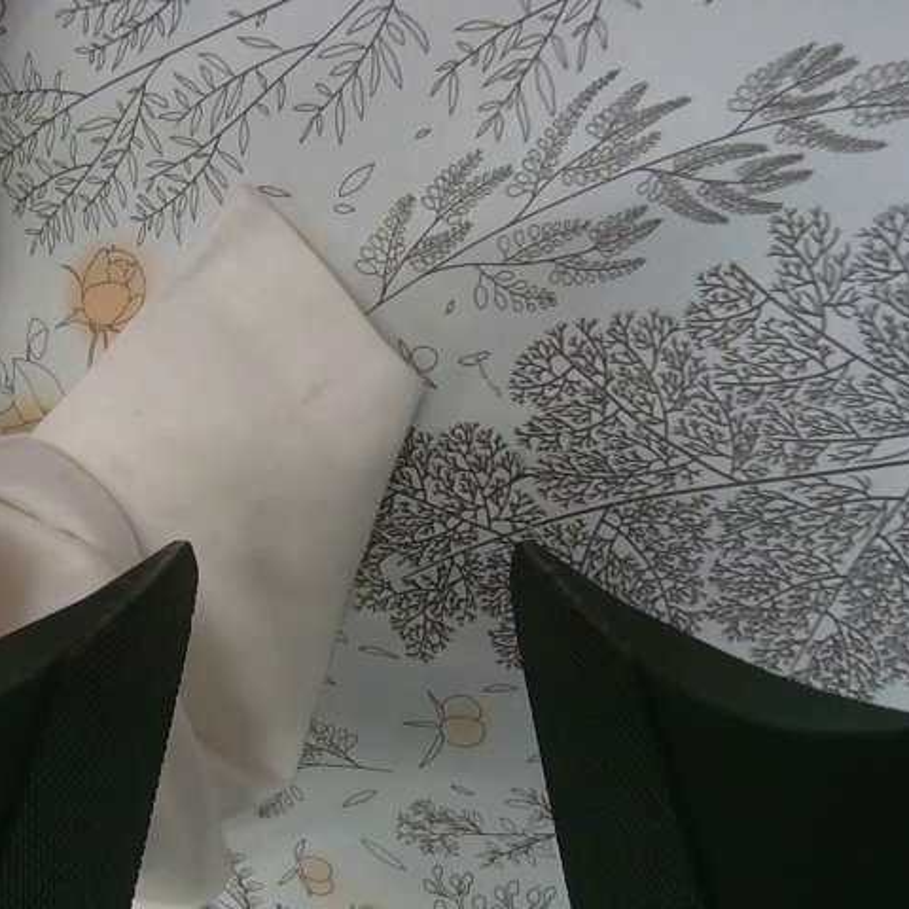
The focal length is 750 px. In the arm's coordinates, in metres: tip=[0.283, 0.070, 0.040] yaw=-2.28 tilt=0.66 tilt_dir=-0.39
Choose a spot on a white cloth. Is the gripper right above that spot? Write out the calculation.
White cloth: at (237, 427)
Spot straight below the gripper: (379, 518)
Error right in the picture ≈ -0.035 m
Error up in the picture ≈ 0.020 m
Picture right, in the arm's axes = (cos(yaw), sin(yaw)) = (cos(-2.28), sin(-2.28)) = (-0.651, -0.759)
Picture up, in the arm's axes = (-sin(yaw), cos(yaw)) = (0.759, -0.651)
Move = error right · picture right + error up · picture up = -0.035 · (-0.651, -0.759) + 0.020 · (0.759, -0.651) = (0.038, 0.014) m
Goal = tip + move = (0.283, 0.070) + (0.038, 0.014) = (0.321, 0.084) m
Length of the move = √(0.038² + 0.014²) = 0.040 m
Lined up (within 0.02 m)? 0.040 ≥ 0.02, so no
